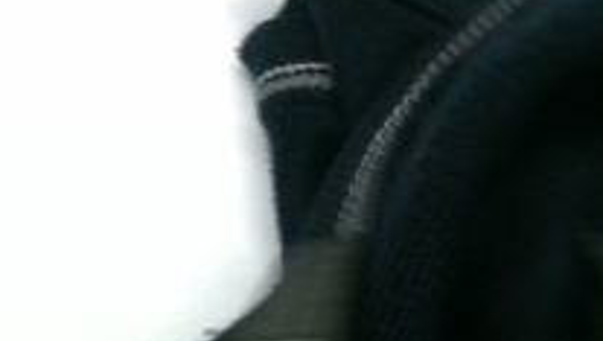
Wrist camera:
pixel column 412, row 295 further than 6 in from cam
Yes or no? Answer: No.
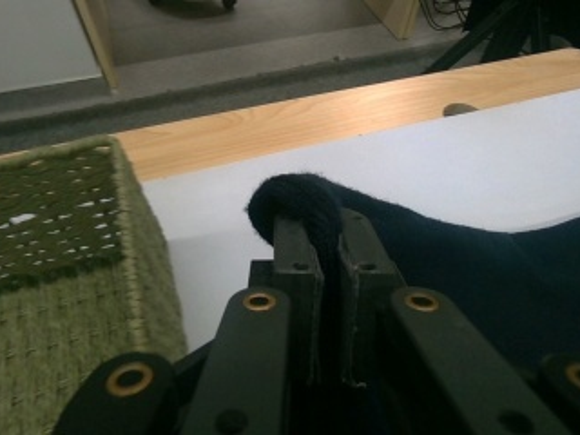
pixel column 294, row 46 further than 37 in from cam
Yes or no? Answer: Yes.
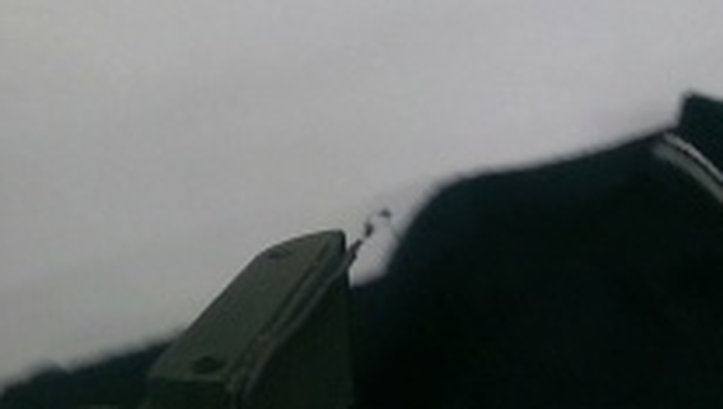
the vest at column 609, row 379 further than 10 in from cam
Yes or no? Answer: No.
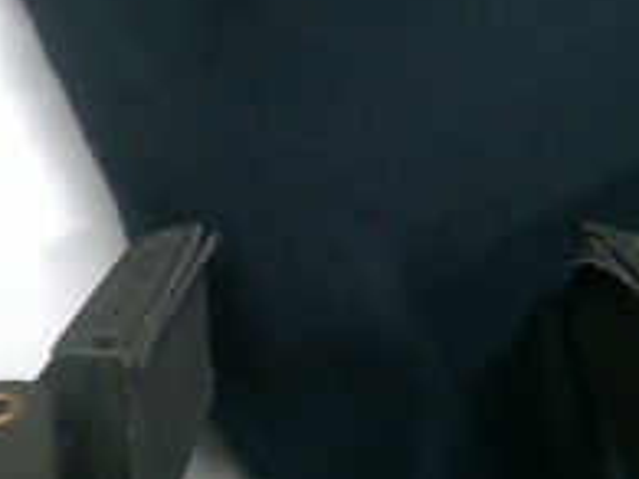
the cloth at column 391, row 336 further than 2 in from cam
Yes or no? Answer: Yes.
